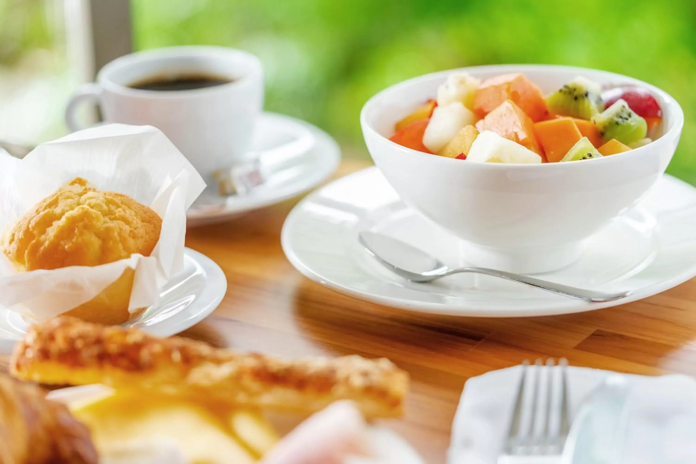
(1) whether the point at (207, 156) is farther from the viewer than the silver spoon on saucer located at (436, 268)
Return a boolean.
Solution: True
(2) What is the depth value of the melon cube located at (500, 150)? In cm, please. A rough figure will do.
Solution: 52 centimetres.
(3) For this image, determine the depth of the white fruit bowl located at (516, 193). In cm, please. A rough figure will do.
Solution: 51 centimetres.
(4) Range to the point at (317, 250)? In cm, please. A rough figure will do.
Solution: 56 centimetres.
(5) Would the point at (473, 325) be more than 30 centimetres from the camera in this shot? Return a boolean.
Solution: True
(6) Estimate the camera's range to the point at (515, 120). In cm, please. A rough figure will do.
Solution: 53 centimetres.
